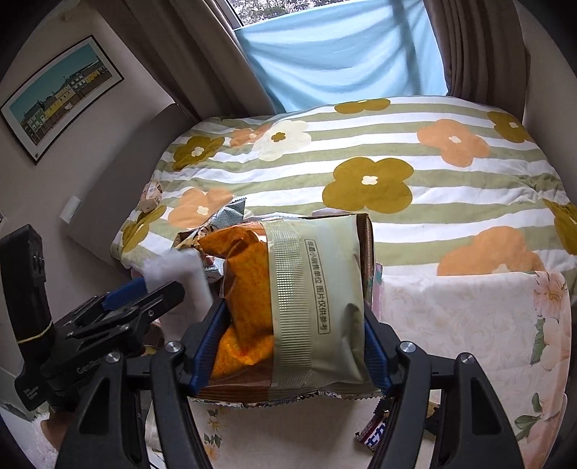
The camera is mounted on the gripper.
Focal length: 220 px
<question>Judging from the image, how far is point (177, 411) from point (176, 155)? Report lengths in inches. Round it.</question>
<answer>Just about 51 in.</answer>
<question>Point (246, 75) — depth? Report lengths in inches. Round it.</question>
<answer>Roughly 39 in.</answer>
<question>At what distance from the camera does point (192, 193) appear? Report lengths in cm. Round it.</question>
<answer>Somewhere near 86 cm.</answer>
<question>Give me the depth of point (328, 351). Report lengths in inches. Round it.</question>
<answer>Around 3 in.</answer>
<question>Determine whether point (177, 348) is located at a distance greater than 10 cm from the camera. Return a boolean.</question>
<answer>false</answer>
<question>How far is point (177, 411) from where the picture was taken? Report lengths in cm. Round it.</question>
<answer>About 4 cm.</answer>
